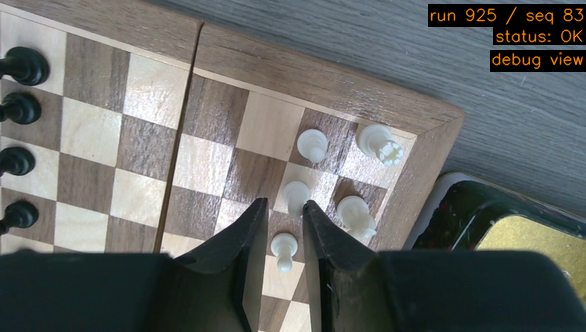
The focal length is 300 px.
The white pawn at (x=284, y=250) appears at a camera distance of 17.3 cm.
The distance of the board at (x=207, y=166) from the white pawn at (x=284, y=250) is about 6.5 cm.
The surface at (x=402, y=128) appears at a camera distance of 15.9 cm.
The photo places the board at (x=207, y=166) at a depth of 16.2 cm.
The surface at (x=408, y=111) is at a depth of 15.6 cm.
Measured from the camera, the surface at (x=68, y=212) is 17.1 cm away.
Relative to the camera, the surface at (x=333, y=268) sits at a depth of 6.3 cm.
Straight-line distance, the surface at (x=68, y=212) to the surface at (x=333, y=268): 17.4 cm.
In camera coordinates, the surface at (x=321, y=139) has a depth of 15.5 cm.
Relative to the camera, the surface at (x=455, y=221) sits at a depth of 16.7 cm.
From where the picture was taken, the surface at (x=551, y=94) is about 17.9 cm away.
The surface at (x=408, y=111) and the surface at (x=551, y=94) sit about 10.1 cm from each other.
